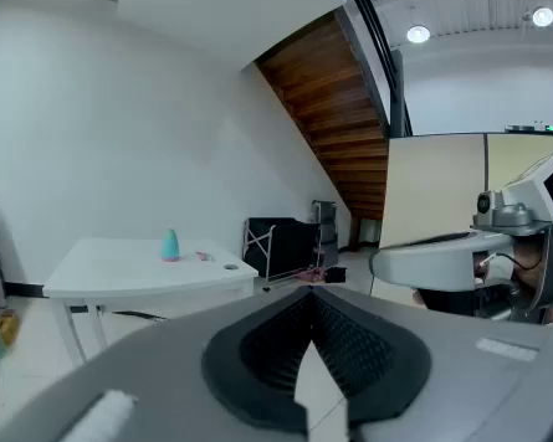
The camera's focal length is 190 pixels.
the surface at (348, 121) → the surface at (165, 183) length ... 6.8 feet
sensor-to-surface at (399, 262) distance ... 0.4 feet
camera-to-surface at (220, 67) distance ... 5.3 feet
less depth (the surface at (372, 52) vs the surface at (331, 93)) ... the surface at (372, 52)
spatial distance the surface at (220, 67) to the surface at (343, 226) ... 11.1 feet
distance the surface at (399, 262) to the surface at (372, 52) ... 7.5 feet
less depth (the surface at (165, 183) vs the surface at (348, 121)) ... the surface at (165, 183)
